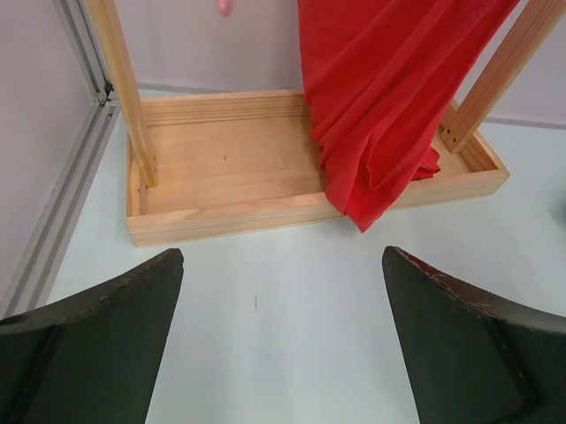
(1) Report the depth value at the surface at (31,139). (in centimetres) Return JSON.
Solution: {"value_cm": 48}
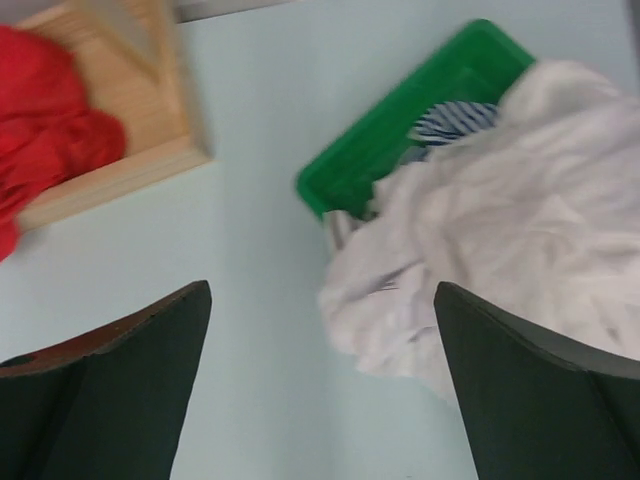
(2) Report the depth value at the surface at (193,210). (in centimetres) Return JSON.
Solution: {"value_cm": 45}
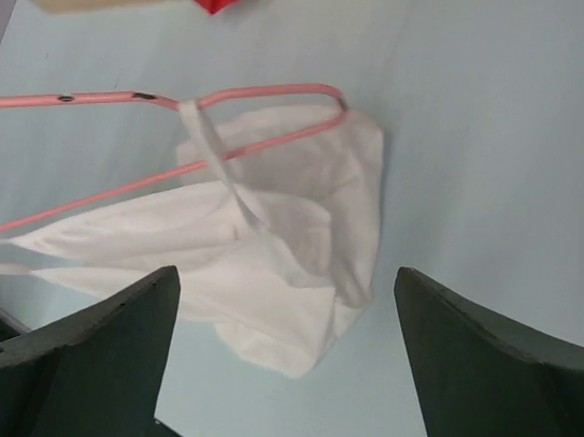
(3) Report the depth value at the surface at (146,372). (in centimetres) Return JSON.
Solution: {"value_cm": 12}
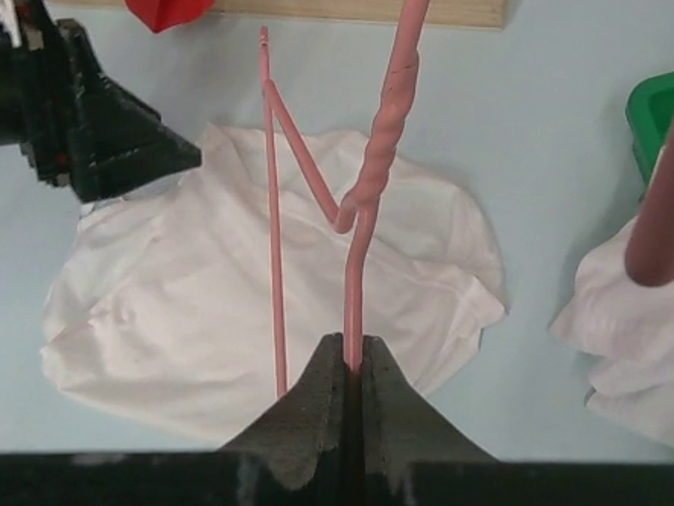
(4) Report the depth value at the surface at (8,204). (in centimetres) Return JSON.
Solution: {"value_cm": 54}
